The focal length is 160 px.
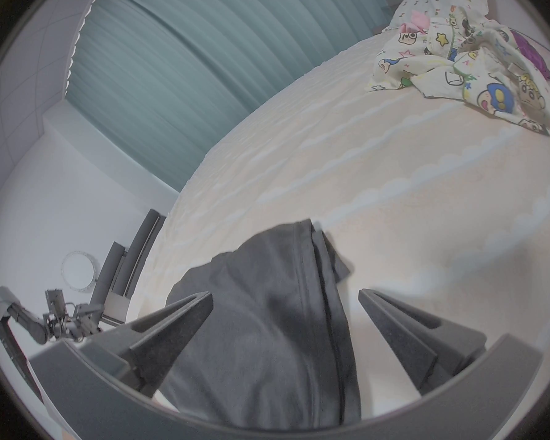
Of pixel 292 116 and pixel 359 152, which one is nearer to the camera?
pixel 359 152

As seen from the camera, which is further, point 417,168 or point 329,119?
point 329,119

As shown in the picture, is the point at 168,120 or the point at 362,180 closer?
the point at 362,180

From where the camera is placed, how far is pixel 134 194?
172.2 centimetres

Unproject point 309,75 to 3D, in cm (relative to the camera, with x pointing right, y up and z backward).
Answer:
(18.0, 76.9, -65.3)

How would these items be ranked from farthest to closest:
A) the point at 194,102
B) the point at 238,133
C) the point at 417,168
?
the point at 194,102 > the point at 238,133 > the point at 417,168

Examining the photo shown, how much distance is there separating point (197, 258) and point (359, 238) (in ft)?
0.945

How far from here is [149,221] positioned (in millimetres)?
1865

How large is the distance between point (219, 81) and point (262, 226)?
157.4cm

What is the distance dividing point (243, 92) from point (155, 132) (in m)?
1.192

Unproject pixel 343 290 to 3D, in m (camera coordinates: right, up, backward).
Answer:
(0.051, -0.052, -0.107)

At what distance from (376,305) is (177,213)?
82.5 cm

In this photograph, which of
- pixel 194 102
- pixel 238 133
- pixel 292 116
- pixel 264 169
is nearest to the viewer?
pixel 264 169

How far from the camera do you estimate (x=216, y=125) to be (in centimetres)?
145.2

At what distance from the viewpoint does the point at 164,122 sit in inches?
55.21

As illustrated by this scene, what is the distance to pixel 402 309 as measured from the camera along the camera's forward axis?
0.188 ft

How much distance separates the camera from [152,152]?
5.582 feet

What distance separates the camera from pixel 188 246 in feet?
1.181

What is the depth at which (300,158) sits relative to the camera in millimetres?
237

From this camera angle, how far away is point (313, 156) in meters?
0.219

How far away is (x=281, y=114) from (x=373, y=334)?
568 millimetres

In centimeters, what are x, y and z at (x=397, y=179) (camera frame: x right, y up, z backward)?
(10.9, 3.5, -11.7)
